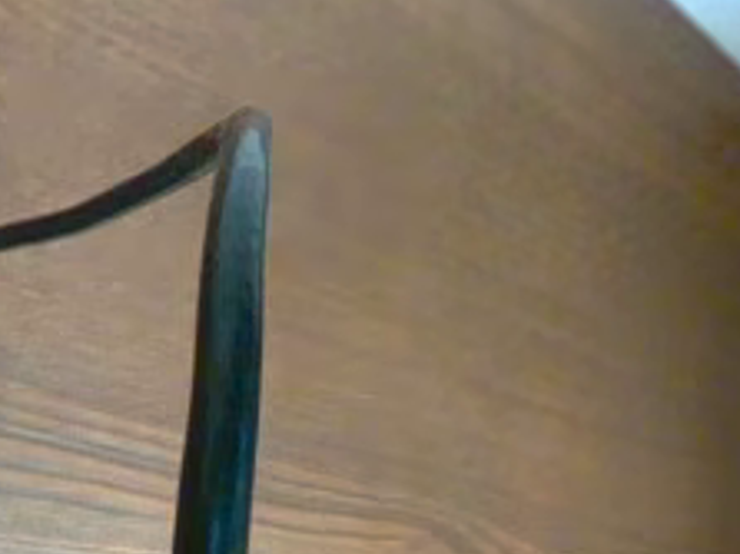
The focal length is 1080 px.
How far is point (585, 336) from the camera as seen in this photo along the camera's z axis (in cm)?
69.4

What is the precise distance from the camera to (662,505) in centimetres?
76.4

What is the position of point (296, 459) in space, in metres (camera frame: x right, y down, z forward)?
(-0.034, 0.082, 0.486)

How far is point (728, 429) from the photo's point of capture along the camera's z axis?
2.818 feet

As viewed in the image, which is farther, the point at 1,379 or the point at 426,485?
the point at 426,485

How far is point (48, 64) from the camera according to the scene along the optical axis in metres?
0.388

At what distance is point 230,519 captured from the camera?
82 mm

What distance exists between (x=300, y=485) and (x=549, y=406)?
216mm

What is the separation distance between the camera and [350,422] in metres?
0.514

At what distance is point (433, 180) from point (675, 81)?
0.312 m

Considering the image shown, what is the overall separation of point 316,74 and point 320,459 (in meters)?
0.179

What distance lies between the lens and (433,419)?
0.566 metres

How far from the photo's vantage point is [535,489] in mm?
641

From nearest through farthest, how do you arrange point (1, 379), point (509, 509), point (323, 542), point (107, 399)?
1. point (1, 379)
2. point (107, 399)
3. point (323, 542)
4. point (509, 509)

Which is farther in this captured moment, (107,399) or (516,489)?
(516,489)

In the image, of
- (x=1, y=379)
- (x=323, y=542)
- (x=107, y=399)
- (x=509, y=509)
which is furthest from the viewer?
(x=509, y=509)

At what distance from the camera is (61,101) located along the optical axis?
393 millimetres

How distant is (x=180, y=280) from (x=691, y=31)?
1.779 feet

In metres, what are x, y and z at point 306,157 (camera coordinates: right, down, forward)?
(-0.030, -0.055, 0.498)

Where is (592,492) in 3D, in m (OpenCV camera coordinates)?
(0.134, 0.132, 0.692)

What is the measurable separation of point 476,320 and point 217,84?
0.709 feet

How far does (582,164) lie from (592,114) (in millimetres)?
37

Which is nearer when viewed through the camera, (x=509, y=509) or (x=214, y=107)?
(x=214, y=107)
